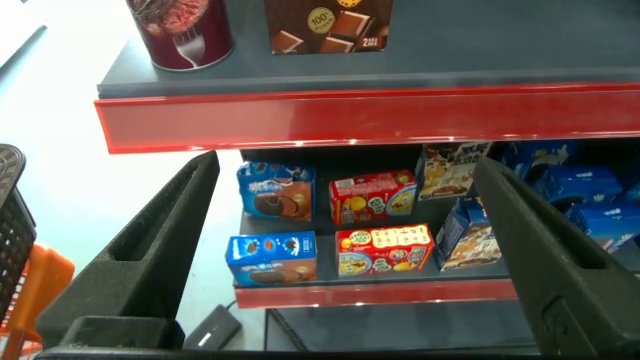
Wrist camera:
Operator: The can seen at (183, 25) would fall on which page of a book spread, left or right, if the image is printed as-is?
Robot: left
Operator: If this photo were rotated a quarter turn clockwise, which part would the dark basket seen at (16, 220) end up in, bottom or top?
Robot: top
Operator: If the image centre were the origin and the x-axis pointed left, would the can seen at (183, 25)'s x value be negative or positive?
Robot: positive
